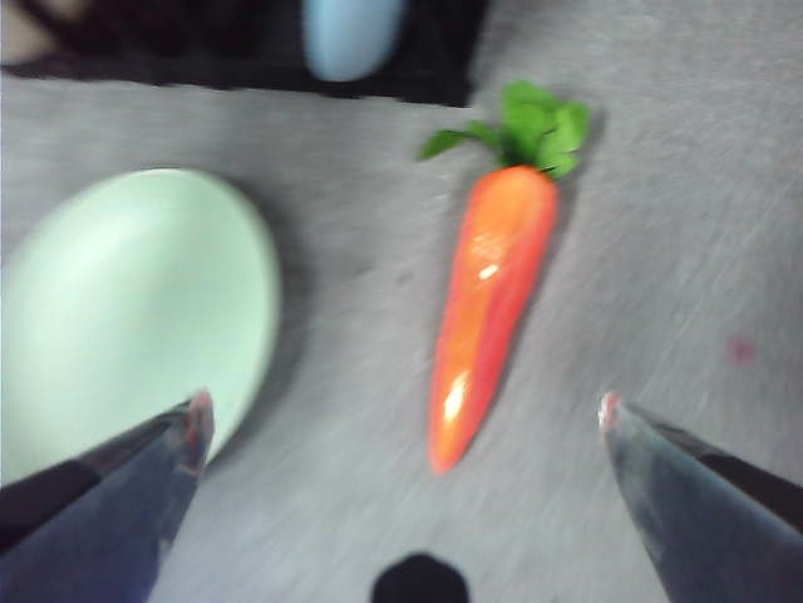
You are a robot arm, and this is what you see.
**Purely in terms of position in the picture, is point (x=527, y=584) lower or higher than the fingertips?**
Point (x=527, y=584) is lower in the picture.

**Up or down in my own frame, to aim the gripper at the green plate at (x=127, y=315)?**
Shift down.

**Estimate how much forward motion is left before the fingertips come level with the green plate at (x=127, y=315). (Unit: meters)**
Roughly 0.204 m ahead of the tips.

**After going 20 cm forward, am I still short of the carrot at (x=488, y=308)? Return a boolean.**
false

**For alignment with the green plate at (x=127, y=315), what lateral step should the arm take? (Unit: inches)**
6.8 in left.

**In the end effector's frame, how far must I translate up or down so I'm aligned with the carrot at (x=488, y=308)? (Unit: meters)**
The gripper should go 0.021 m down.

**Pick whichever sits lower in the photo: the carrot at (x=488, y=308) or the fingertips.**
In the photo, the fingertips appear lower than the carrot at (x=488, y=308).

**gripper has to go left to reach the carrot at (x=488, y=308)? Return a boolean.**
false

